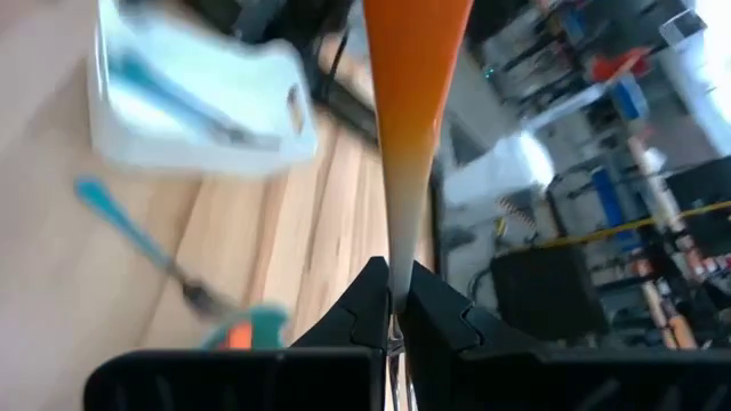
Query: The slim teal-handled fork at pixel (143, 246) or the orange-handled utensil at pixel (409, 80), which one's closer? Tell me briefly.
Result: The orange-handled utensil, I think.
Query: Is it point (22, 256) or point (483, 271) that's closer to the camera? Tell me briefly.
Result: Closer: point (22, 256)
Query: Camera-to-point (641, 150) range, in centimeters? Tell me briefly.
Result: Maybe 399.4 centimeters.
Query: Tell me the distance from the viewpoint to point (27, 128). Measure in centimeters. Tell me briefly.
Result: Depth: 28.5 centimeters.
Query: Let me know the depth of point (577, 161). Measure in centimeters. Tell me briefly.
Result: About 462.3 centimeters.
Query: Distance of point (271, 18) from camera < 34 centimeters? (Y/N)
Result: N.
